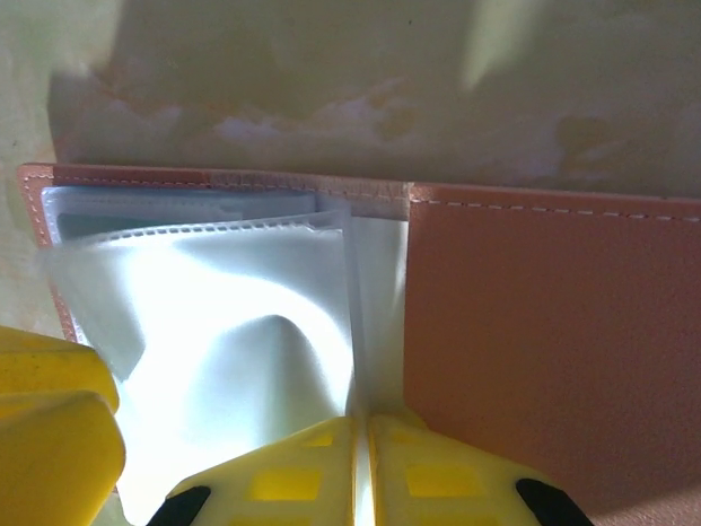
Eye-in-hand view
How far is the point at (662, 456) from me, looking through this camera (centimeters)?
7.1 centimetres
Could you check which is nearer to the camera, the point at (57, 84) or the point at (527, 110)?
the point at (527, 110)
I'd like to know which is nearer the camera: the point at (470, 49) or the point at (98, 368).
the point at (470, 49)
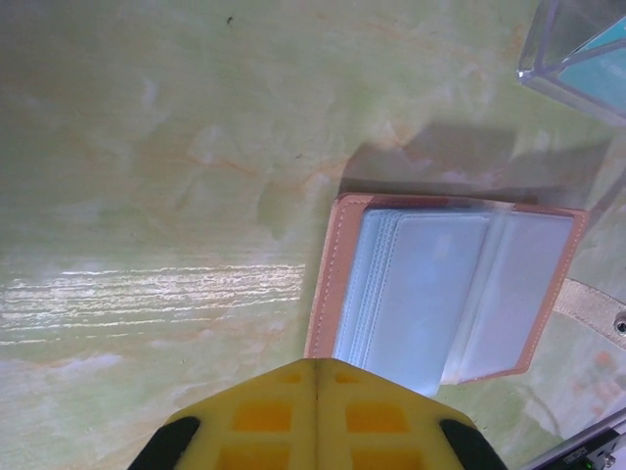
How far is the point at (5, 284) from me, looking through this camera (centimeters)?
9.9 centimetres
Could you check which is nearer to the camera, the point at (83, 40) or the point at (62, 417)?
the point at (83, 40)
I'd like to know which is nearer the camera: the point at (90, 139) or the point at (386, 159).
the point at (90, 139)
